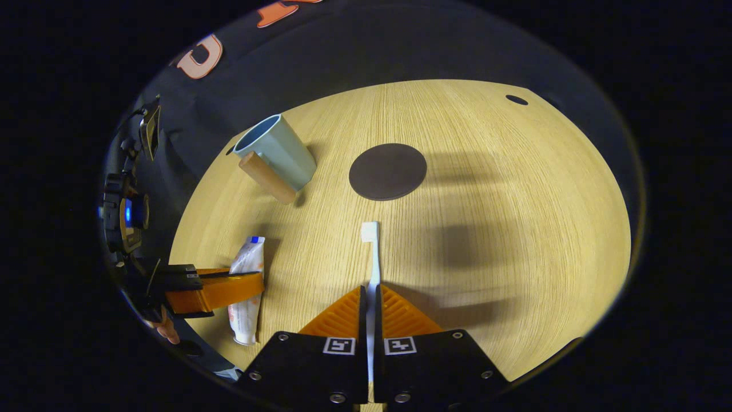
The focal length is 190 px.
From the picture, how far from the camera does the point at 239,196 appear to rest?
26.9 cm

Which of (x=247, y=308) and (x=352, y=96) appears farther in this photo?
(x=352, y=96)

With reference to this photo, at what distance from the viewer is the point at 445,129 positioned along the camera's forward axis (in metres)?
0.21

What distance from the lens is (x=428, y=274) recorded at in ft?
0.45

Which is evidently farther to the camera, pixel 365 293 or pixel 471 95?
pixel 471 95

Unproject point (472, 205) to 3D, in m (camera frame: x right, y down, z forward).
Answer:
(0.098, -0.006, 0.154)

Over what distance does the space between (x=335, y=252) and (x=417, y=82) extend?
0.45 meters

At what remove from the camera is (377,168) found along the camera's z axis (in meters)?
0.20

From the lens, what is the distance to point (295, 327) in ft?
0.45

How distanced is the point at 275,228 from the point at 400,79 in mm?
468

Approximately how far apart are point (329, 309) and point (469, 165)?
204mm

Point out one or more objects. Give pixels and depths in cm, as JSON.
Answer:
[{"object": "coaster", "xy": [388, 171], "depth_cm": 19.8}, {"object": "toothbrush", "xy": [375, 269], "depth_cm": 14.7}]

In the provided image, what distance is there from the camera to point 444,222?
15.5 cm

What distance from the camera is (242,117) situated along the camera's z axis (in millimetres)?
436

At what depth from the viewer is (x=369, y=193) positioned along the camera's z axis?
0.19 metres

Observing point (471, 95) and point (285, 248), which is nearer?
point (285, 248)

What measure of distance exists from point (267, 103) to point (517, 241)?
2.317ft

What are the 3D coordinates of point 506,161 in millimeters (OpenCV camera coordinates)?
(163, -66, 164)
